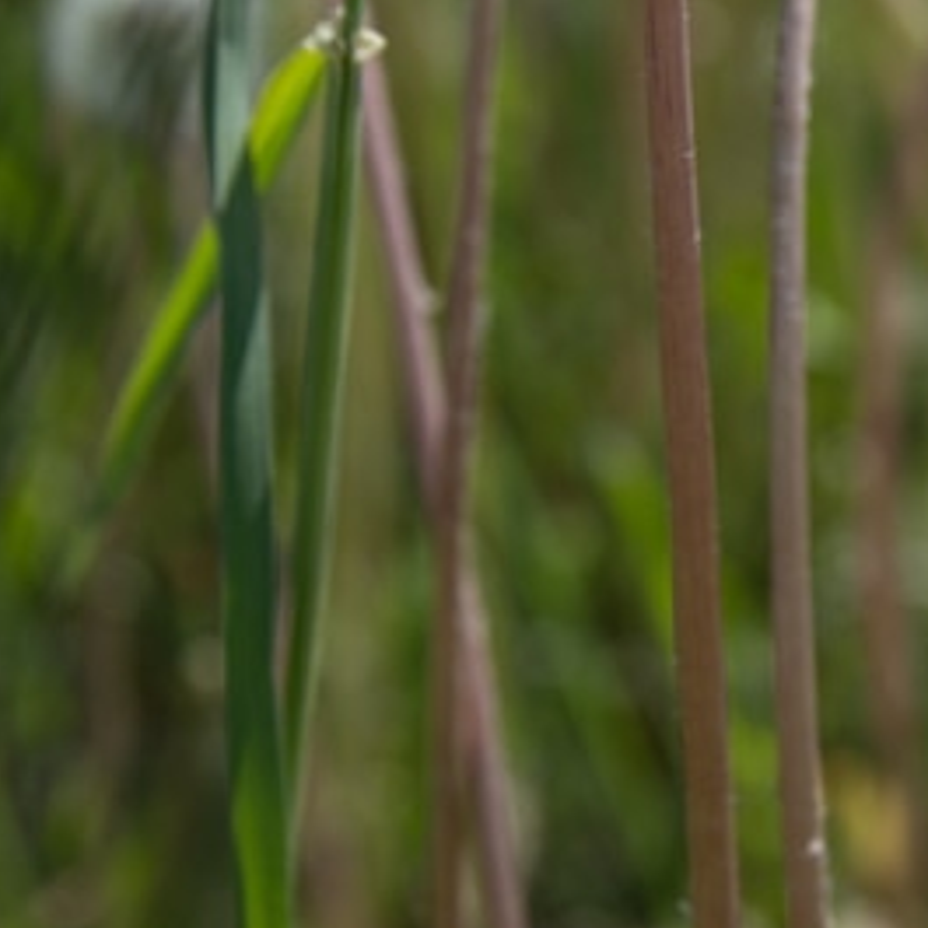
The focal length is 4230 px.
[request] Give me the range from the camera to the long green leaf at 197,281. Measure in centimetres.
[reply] roughly 36.2 centimetres
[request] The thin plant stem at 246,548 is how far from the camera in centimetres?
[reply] roughly 32.8 centimetres
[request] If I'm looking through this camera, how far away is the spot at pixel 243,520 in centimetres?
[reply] roughly 32.8 centimetres
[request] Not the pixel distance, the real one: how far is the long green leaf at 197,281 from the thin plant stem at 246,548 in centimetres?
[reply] roughly 4.2 centimetres
